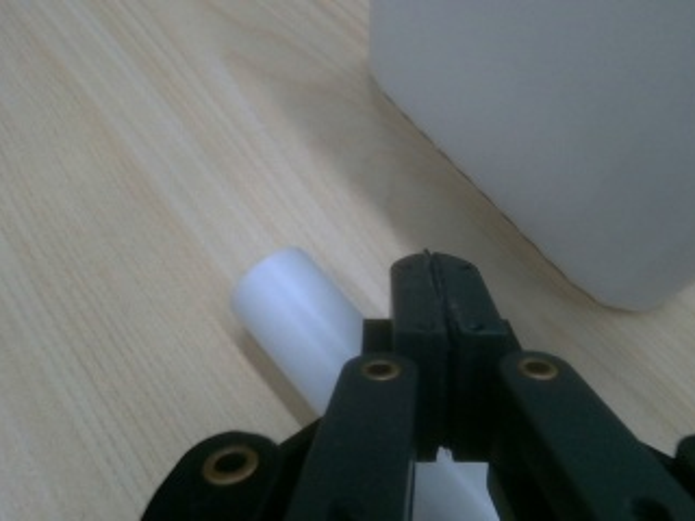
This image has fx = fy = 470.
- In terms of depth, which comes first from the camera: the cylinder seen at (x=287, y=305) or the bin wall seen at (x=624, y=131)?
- The bin wall.
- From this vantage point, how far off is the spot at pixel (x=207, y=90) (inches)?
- 7.2 inches.
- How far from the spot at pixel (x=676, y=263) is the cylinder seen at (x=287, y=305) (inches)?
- 4.0 inches.
